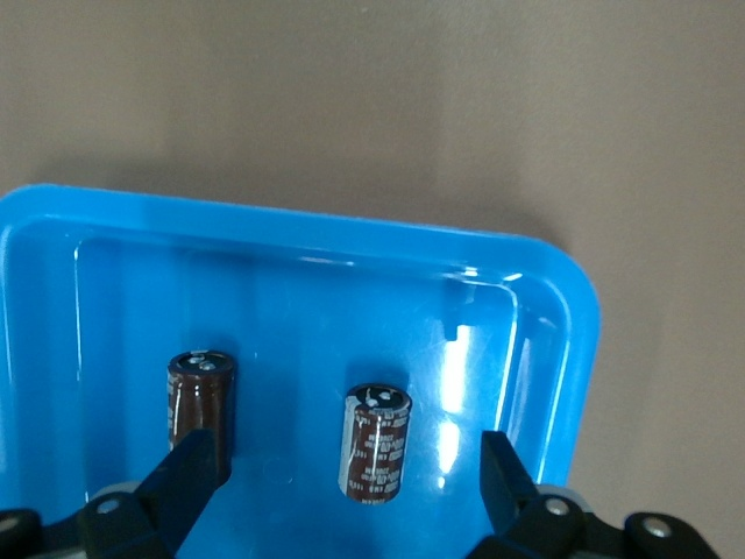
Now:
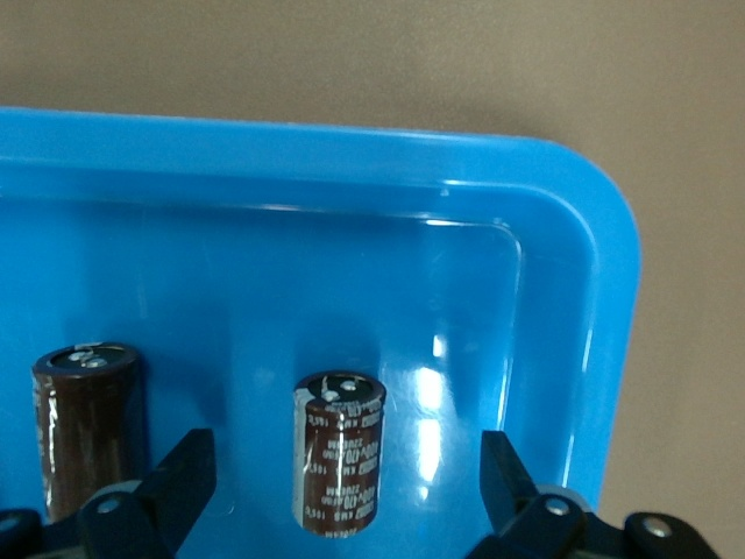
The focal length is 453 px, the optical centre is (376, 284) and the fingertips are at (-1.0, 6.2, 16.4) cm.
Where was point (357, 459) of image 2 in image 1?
[388, 449]
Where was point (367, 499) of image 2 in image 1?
[393, 478]
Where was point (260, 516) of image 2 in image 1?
[312, 486]
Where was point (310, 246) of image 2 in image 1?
[362, 292]
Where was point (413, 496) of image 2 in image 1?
[428, 483]
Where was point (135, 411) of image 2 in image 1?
[230, 403]
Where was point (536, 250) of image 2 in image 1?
[527, 308]
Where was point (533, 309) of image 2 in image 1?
[525, 349]
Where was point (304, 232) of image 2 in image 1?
[358, 282]
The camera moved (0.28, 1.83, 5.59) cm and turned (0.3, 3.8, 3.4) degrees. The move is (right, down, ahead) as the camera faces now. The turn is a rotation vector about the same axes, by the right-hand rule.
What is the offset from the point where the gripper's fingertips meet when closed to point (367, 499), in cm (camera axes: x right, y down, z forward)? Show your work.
Match in image 1: (393, 478)
Lens distortion: small
Without the rotation = (393, 478) rotated by (-0.3, -3.8, -3.4) degrees = (375, 480)
Disparity in y = 480 - 499 = -19 px
Pixels from centre = 480 - 284 = 196 px
Depth = (focal length · move down - pixels from centre · move ahead) / disparity = (453 · 1.83 - 196 · 5.59) / (-19) = (828.99 - 1095.64) / (-19) = -266.65 / (-19) = 14.0 cm
Right of the camera = (x - centre x) · depth / focal length = (367 - 376) · 14.0 / 453 = -0.3 cm
Down from the camera = (y - centre y) · depth / focal length = (499 - 284) · 14.0 / 453 = 6.6 cm
Offset = (right, down, depth) - fingertips = (-0.3, 6.6, 14.0) - (-1.0, 6.2, 16.4) = (0.7, 0.4, -2.4) cm
Would the fingertips close on that exact spot? yes
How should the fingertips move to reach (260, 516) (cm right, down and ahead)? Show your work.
Match in image 1: (312, 486)
Lens distortion: small
Without the rotation = (312, 486) rotated by (-0.3, -3.8, -3.4) degrees = (293, 495)
Disparity in x = 293 - 260 = 33 px
Pixels from centre = 293 - 376 = -83 px
Depth = (focal length · move right - pixels from centre · move ahead) / disparity = (453 · 0.28 - (-83) · 5.59) / 33 = (126.84 - (-463.97)) / 33 = 590.81 / 33 = 17.9 cm
Right of the camera = (x - centre x) · depth / focal length = (260 - 376) · 17.9 / 453 = -4.6 cm
Down from the camera = (y - centre y) · depth / focal length = (516 - 284) · 17.9 / 453 = 9.2 cm
Offset = (right, down, depth) - fingertips = (-4.6, 9.2, 17.9) - (-1.0, 6.2, 16.4) = (-3.6, 3.0, 1.5) cm
Would the fingertips close on that exact spot? no
